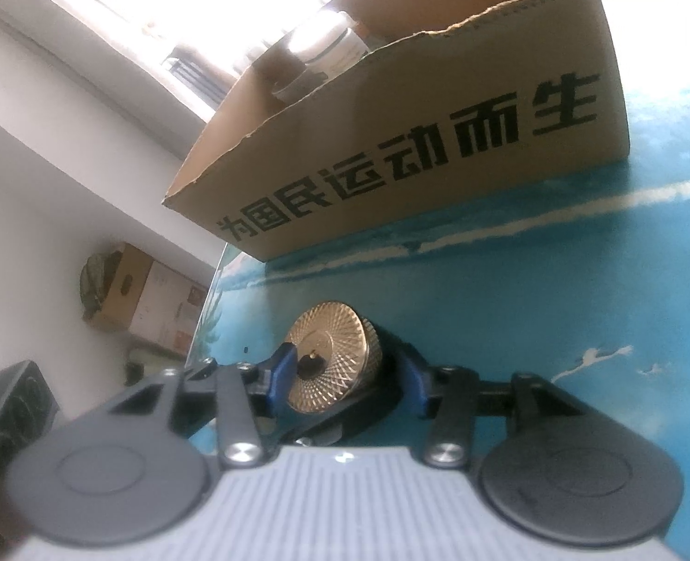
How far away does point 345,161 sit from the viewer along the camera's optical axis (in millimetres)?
177

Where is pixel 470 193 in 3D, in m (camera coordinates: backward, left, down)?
(-0.189, -0.075, -0.051)

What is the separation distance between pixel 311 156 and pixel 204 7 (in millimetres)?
2246

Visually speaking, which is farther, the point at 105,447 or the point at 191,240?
the point at 191,240

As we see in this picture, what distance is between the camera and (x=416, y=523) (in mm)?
41

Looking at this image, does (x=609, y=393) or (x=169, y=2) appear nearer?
(x=609, y=393)

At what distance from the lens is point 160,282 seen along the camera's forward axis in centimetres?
118.9

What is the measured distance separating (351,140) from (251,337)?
19.6cm

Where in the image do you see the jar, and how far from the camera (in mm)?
(334, 330), 133 mm

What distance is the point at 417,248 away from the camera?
0.211 metres

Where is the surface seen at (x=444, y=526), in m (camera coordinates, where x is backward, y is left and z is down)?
(-0.040, -0.015, 0.037)

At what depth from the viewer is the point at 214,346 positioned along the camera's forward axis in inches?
12.98

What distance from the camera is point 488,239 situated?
0.178 metres

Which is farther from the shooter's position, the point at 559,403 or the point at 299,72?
the point at 299,72

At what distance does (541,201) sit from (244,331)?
0.261 meters

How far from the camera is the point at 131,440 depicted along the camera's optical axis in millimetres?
52

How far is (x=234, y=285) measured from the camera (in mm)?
354

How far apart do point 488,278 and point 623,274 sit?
73 millimetres
